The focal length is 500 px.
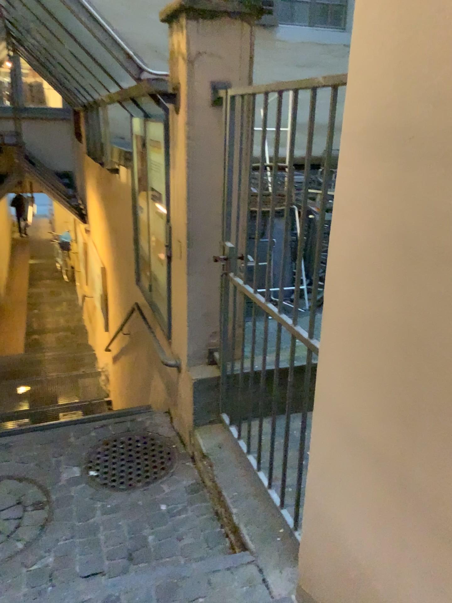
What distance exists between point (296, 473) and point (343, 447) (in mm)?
997

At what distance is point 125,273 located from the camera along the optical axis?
461 centimetres

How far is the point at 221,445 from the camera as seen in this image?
2.66 m

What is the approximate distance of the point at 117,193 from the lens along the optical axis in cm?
450

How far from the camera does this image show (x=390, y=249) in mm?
1006

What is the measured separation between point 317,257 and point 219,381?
4.34 ft

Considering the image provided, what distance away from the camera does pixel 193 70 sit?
7.59ft

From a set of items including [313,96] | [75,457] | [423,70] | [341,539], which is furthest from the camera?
[75,457]

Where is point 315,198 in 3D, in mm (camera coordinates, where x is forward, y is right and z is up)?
(1638, 297, 319)

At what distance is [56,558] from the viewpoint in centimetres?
214

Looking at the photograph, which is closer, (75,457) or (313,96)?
(313,96)

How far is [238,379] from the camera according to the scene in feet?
9.03

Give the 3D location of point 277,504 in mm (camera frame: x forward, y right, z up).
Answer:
(2166, 229, -909)

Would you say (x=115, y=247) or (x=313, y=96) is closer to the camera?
(x=313, y=96)

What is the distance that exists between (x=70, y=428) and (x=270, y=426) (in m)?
1.42

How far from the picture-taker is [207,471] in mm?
2561

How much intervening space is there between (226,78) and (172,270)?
3.52 ft

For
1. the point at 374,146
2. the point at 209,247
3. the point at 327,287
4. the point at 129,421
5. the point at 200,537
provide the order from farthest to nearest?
1. the point at 129,421
2. the point at 209,247
3. the point at 200,537
4. the point at 327,287
5. the point at 374,146

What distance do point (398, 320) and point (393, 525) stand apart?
0.46 m

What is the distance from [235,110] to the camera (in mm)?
2279

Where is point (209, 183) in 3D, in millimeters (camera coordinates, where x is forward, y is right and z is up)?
(2449, -76, 546)

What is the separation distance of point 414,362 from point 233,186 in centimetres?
161
